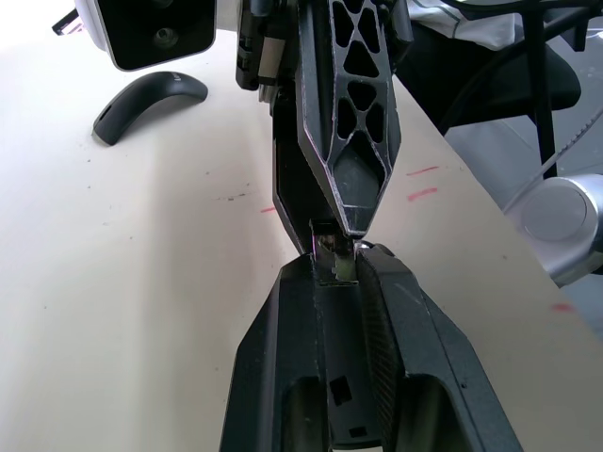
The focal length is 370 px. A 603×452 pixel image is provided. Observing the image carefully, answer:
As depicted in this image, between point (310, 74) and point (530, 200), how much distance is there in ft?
1.196

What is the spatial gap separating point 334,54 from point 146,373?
0.580 feet

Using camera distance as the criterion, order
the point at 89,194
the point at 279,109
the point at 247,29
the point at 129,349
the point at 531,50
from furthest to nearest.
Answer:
the point at 531,50, the point at 89,194, the point at 129,349, the point at 279,109, the point at 247,29

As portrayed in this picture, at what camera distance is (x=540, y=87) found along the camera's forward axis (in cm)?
77.5

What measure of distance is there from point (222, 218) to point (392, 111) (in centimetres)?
17.4

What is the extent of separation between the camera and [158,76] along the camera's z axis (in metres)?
0.340

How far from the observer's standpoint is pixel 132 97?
0.333 meters

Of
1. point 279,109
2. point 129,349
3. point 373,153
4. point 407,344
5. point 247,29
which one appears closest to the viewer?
point 407,344

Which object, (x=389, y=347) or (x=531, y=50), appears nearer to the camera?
(x=389, y=347)

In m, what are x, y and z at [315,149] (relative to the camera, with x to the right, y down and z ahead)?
(0.003, -0.019, 0.092)

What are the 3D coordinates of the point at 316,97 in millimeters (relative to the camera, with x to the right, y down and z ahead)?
(4, -33, 96)

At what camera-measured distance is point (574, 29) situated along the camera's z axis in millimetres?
788

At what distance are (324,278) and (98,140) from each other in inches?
13.16

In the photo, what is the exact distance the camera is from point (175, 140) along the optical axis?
324mm

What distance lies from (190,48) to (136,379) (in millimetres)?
160

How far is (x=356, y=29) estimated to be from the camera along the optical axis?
0.321ft

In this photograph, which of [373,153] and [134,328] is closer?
[373,153]

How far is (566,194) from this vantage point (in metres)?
0.350

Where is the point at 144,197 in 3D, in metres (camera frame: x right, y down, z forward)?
(-0.119, -0.021, 0.280)

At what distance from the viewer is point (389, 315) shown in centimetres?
6.7

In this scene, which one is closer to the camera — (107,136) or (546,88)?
(107,136)

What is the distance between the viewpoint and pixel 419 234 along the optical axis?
0.217 m

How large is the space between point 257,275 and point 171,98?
248 millimetres
